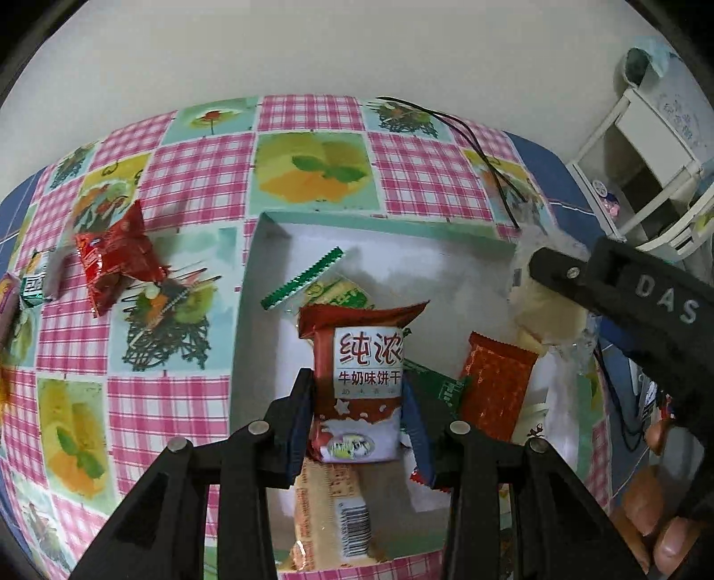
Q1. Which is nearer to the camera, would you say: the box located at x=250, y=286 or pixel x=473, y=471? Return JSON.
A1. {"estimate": "pixel x=473, y=471"}

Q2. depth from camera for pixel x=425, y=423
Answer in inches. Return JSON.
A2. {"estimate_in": 3.2}

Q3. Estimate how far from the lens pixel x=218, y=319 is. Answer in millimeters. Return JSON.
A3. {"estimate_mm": 179}

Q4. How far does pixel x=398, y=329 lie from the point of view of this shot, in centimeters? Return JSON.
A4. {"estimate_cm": 11.0}

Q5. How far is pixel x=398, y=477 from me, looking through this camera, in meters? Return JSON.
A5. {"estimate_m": 0.160}

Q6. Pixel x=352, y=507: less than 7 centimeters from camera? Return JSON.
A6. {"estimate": false}

